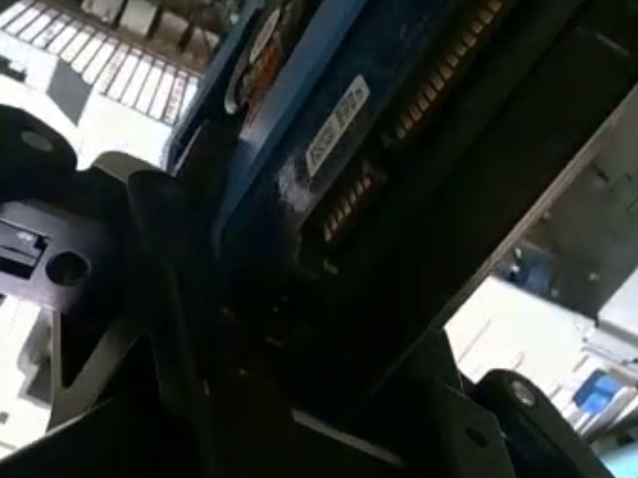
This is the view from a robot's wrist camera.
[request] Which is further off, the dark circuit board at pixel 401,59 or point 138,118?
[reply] point 138,118
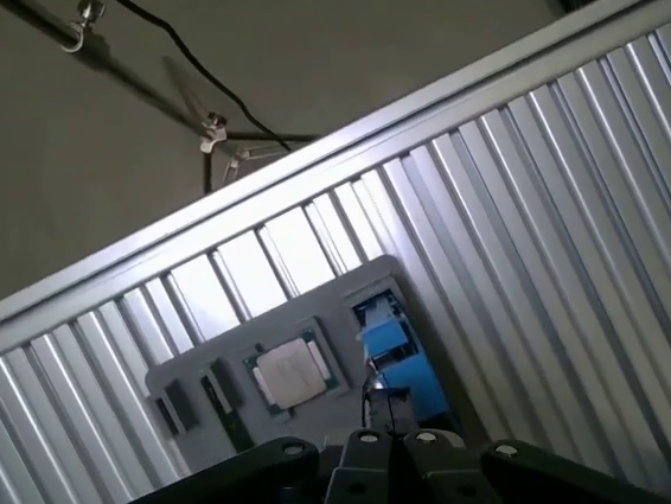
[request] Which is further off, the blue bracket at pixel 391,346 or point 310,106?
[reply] point 310,106
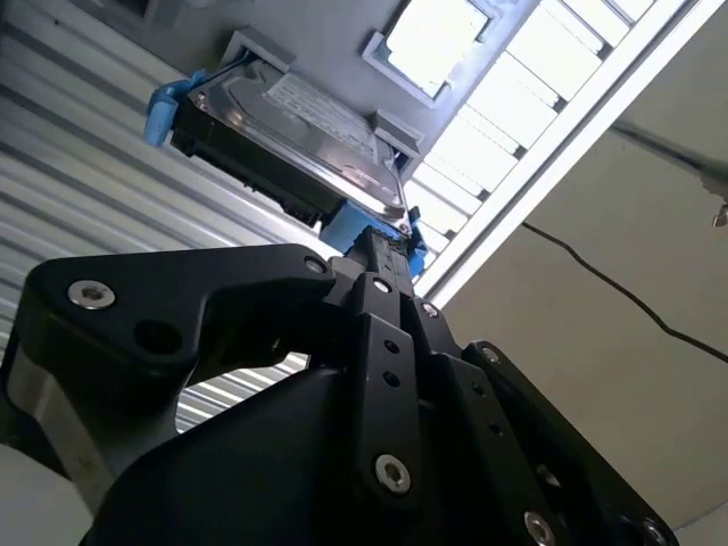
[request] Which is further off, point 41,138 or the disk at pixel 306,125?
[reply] point 41,138
